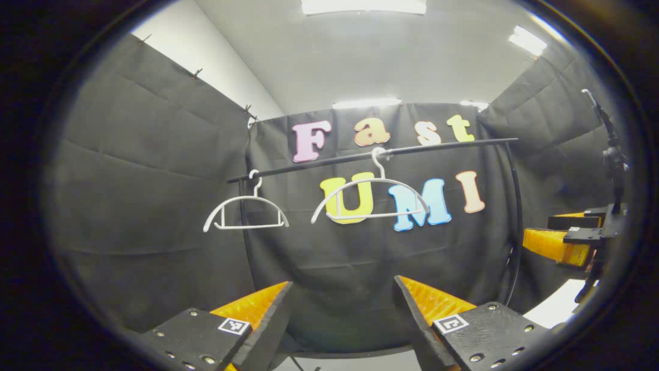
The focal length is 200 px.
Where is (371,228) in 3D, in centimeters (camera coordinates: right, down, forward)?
(24.5, 29.4, 109.9)

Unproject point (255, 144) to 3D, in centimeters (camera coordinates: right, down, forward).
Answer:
(-58.7, -36.6, 142.2)

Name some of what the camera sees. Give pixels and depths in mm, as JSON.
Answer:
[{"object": "dark rail", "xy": [421, 149], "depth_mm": 545}]

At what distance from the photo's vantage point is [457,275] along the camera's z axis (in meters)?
0.90

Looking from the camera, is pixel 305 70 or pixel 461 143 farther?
pixel 305 70

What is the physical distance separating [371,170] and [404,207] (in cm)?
33.9

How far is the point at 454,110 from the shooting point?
1.16 m

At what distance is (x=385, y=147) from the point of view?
1244 millimetres

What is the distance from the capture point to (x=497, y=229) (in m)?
0.83

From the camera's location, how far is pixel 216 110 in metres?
1.08

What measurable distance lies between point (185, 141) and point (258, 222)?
0.72 metres

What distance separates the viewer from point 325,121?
140.1 cm

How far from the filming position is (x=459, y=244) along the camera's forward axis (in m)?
0.95

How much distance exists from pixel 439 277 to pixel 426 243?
289 millimetres

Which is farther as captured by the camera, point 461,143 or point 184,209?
point 184,209

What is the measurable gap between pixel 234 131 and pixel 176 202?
78.9 centimetres

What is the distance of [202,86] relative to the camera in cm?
91.7

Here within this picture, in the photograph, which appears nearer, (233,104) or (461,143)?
(461,143)
